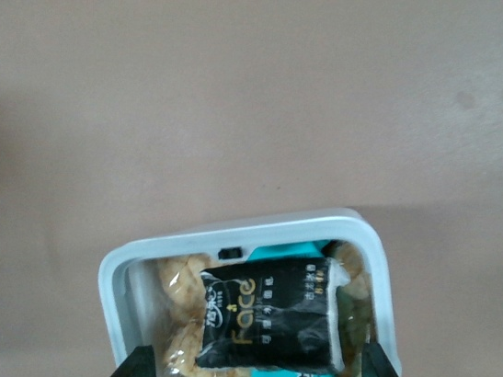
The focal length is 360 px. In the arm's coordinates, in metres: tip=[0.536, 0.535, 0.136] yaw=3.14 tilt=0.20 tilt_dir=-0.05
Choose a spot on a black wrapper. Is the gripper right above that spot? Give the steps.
Black wrapper: at (270, 313)
Spot straight below the gripper: (262, 345)
Offset right in the image: about 0.004 m
Offset up in the image: about 0.016 m
Image right, in the arm's axes = (cos(yaw), sin(yaw)) = (cos(3.14), sin(3.14)) = (-1.000, 0.002)
Image up, in the arm's axes = (-sin(yaw), cos(yaw)) = (-0.002, -1.000)
Move = offset right * image right + offset up * image up = 0.004 * (-1.000, 0.002) + 0.016 * (-0.002, -1.000) = (-0.004, -0.016) m
Goal = tip + move = (0.536, 0.535) + (-0.004, -0.016) = (0.532, 0.519) m
Distance to move = sqrt((-0.004)^2 + (-0.016)^2) = 0.016 m
Lined up (within 0.02 m)? 0.016 < 0.02, so yes
